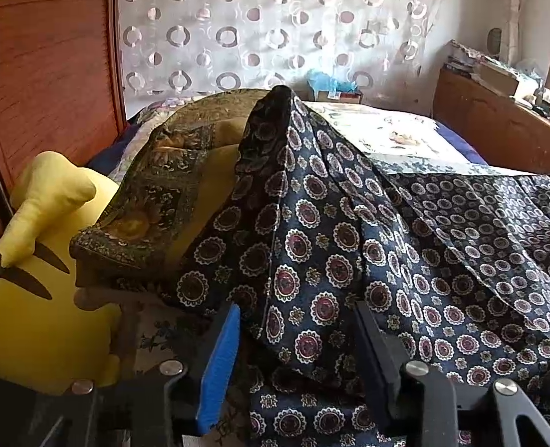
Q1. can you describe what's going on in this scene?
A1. a dark patterned cloth is draped in a peak over something on what looks like a bed, with an olive and gold cloth beside it. a yellow plush toy sits on the left, and a curtain hangs at the back. black gripper parts show along the bottom edge.

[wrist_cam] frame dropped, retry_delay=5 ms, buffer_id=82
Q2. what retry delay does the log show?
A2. the log shows a retry delay of 5 ms.

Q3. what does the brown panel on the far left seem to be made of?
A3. wood, or something wood-look

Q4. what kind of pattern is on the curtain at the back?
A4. circles and rings

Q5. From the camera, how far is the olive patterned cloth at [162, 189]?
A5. Depth: 20.1 cm.

